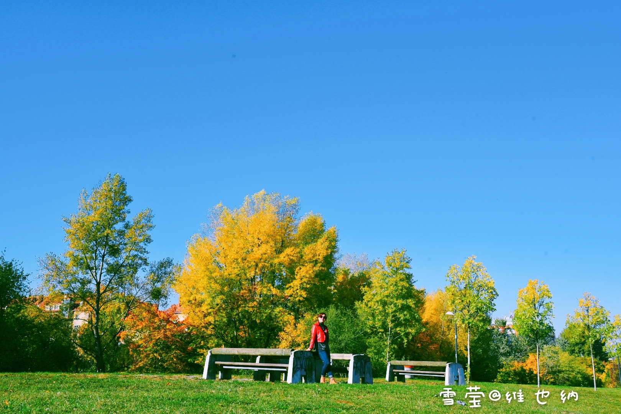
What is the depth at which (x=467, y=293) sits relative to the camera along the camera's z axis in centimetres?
3125

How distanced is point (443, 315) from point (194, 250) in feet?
106

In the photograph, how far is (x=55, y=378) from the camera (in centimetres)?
1107

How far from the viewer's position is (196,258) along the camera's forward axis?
31.0 m

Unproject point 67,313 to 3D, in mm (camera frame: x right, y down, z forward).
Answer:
(-16389, 7168, 29906)

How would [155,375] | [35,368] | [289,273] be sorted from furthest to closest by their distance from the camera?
1. [289,273]
2. [35,368]
3. [155,375]

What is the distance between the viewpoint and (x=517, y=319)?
90.7ft

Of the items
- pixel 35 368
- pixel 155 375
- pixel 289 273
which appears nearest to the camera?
pixel 155 375

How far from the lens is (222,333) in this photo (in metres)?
31.8

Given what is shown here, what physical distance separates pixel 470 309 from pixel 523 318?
151 inches

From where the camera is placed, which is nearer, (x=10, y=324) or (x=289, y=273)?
(x=10, y=324)

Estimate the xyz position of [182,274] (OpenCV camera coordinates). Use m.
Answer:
(-9.10, 4.79, 31.58)

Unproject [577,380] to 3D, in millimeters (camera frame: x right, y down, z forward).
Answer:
(33114, 21482, 54969)

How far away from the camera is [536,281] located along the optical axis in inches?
1080

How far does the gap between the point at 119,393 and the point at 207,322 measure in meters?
22.6

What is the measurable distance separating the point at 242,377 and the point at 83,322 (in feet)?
78.9

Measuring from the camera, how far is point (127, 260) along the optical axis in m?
29.7

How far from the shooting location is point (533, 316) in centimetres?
2716

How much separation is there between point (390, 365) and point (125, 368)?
27013 millimetres

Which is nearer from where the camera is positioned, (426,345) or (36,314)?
(36,314)

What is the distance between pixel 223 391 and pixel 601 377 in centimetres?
6662

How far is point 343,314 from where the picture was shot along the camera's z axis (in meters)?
36.5

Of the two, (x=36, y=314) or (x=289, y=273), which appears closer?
(x=36, y=314)
